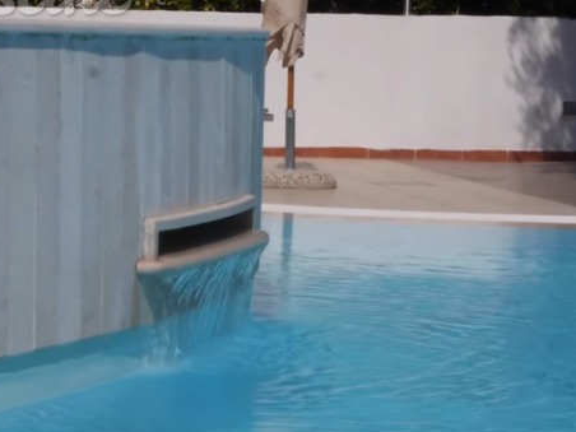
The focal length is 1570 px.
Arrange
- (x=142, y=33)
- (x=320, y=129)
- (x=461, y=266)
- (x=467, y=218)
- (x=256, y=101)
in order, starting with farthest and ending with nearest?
(x=320, y=129), (x=467, y=218), (x=461, y=266), (x=256, y=101), (x=142, y=33)

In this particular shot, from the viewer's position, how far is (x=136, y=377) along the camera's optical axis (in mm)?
7585

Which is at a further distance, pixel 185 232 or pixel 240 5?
pixel 240 5

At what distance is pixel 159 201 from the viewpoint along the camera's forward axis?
7618mm

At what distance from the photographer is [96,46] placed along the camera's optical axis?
7060mm

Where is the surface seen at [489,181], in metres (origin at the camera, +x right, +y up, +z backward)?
(2.18, 0.37, -17.06)

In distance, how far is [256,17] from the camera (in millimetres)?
19528

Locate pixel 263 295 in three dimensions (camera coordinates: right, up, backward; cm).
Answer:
(-16, -50, -997)

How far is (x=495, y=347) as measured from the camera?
337 inches

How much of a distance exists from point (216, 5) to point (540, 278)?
1140 cm

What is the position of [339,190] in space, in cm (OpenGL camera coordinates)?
(51, 25, -1558)

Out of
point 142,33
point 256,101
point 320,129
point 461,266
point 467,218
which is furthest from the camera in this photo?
point 320,129

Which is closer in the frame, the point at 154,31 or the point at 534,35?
the point at 154,31

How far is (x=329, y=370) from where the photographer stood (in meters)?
7.84

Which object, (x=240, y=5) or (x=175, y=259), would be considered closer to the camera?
(x=175, y=259)

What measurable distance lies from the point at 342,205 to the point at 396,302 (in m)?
4.43

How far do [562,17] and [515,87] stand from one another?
9.68 feet

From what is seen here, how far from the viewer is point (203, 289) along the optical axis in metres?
8.11

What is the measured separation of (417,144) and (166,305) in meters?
12.2

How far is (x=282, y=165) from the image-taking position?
16272mm

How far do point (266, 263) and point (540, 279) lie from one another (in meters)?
1.93

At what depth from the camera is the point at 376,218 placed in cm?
1345

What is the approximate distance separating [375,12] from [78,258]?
1612 cm
